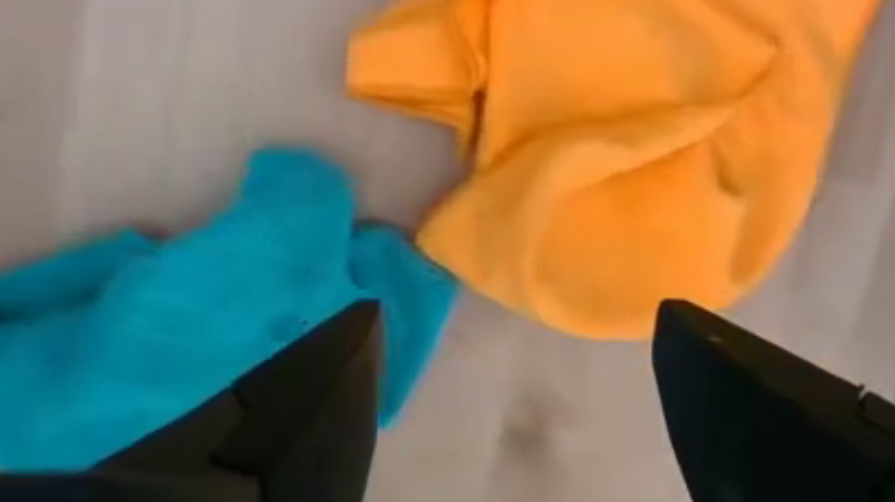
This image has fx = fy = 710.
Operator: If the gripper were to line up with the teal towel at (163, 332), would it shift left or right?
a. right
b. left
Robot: b. left
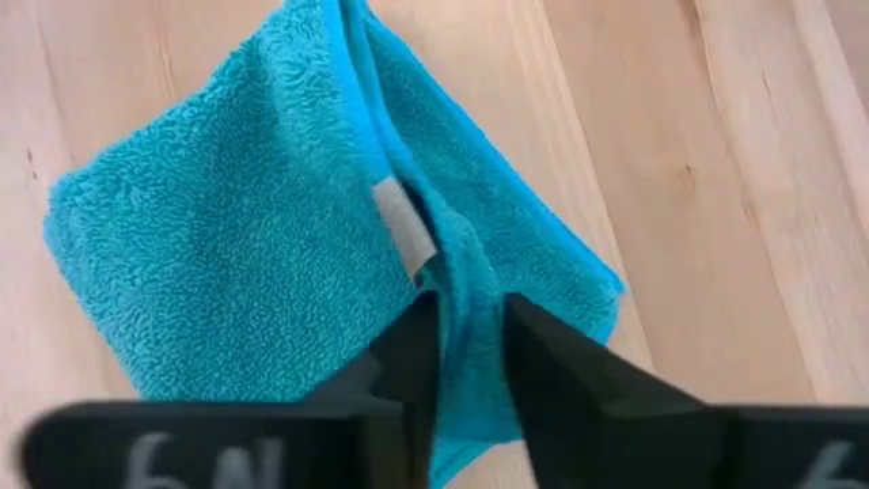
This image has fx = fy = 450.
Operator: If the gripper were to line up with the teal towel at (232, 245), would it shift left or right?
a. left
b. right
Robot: a. left
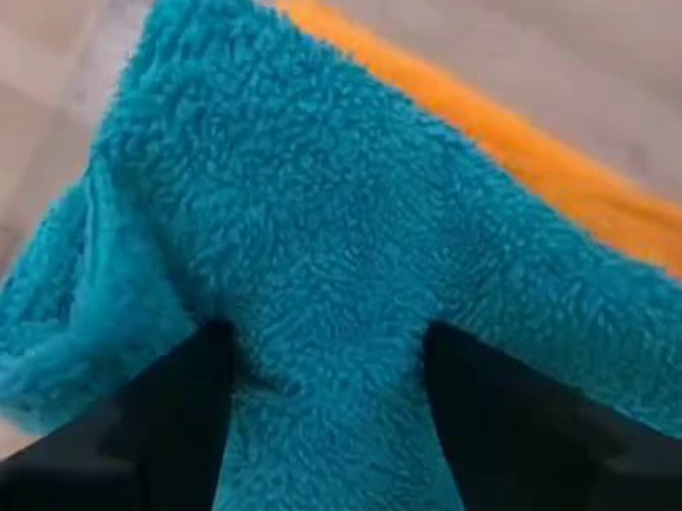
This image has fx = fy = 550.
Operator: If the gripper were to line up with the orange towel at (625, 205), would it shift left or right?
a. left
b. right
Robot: b. right
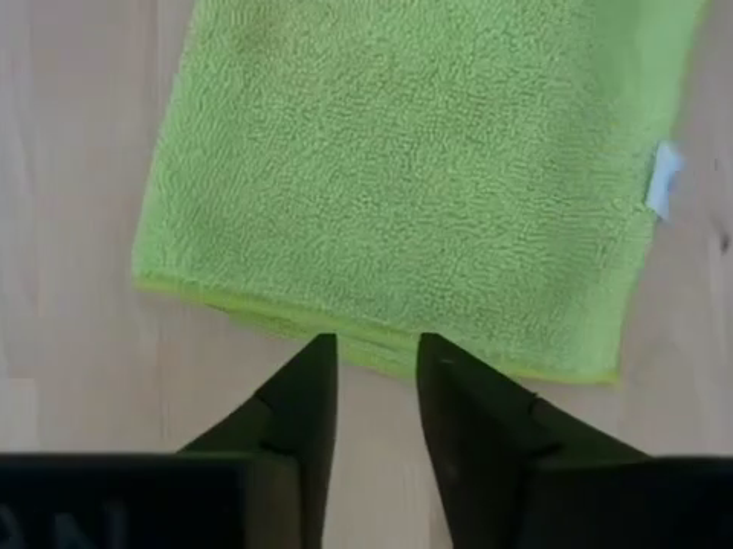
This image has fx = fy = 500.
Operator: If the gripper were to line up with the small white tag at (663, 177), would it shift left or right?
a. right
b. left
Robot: a. right
